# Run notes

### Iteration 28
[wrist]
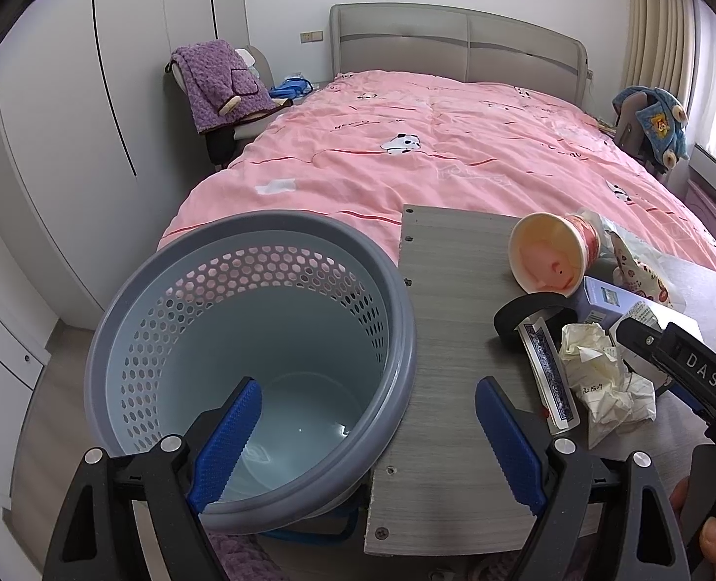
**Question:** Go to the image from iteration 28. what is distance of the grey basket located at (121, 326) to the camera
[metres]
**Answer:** The camera is separated from the grey basket located at (121, 326) by 0.211m.

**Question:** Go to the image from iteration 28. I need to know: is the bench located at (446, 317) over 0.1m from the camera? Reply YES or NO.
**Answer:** YES


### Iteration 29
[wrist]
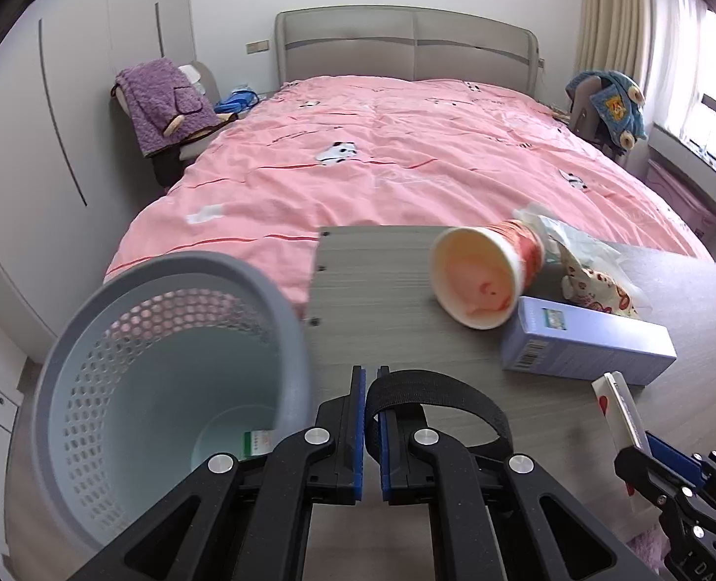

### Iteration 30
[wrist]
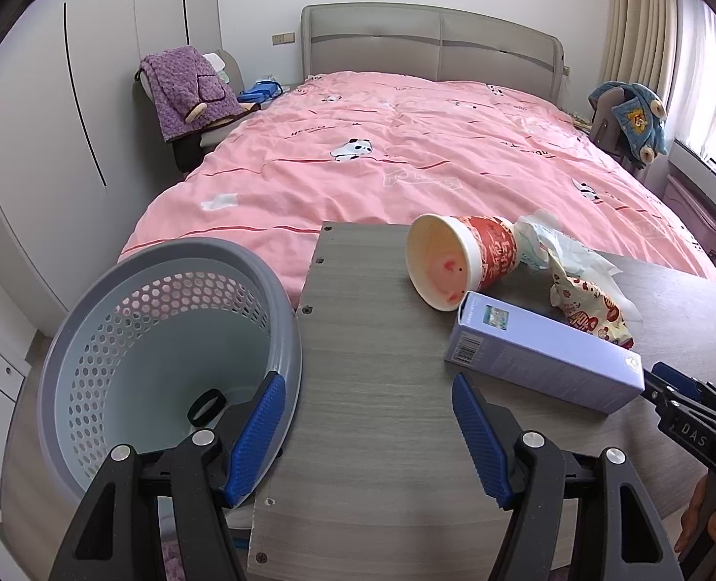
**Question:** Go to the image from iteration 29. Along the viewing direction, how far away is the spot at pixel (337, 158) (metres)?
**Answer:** The camera is separated from the spot at pixel (337, 158) by 0.578m.

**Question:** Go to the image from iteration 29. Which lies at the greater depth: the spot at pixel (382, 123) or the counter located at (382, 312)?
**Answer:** Between the spot at pixel (382, 123) and the counter located at (382, 312), the more distant from the lens is the spot at pixel (382, 123).

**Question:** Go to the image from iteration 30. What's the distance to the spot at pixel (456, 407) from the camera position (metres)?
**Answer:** The distance from the camera to the spot at pixel (456, 407) is 0.106m.

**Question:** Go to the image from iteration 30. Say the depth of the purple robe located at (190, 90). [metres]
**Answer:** In camera coordinates, the purple robe located at (190, 90) has a depth of 0.957m.

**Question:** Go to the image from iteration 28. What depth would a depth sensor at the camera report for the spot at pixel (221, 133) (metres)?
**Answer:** In camera coordinates, the spot at pixel (221, 133) has a depth of 1.146m.

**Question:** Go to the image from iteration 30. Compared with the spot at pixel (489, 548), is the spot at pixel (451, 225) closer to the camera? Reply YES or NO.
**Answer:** NO

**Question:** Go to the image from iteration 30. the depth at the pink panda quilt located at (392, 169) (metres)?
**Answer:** From where the picture was taken, the pink panda quilt located at (392, 169) is about 0.553m away.

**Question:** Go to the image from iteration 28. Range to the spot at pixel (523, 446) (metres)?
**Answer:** Seen from the camera, the spot at pixel (523, 446) lies at a depth of 0.068m.

